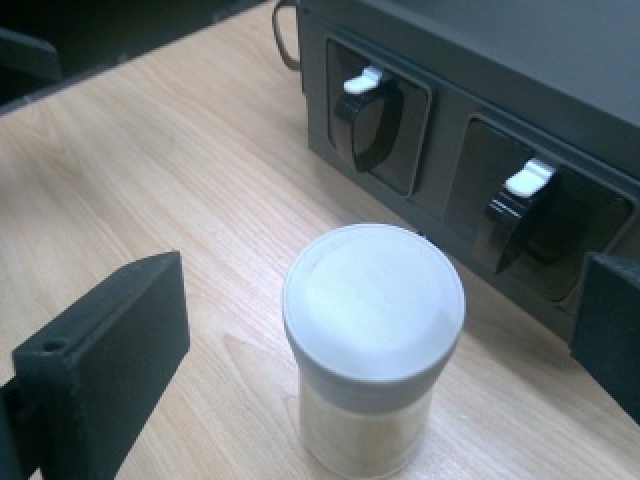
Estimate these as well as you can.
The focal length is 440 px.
At what distance from the camera does the point at (x=299, y=171) appear? Round it.
Answer: 45 cm
Could you figure out which of the point at (x=619, y=183) and the point at (x=415, y=103) is farther away?
Answer: The point at (x=415, y=103)
In this picture, how far from the camera is the point at (x=561, y=145)? Round it.
Answer: 23 cm
What's the camera depth reading for the point at (x=189, y=205)? Round it.
Answer: 42 cm
Is the point at (x=611, y=115) more than 9 cm from where the picture was taken? Yes or no?
Answer: Yes
What's the distance to the point at (x=633, y=193) from the camera position? Round it.
Answer: 22 cm
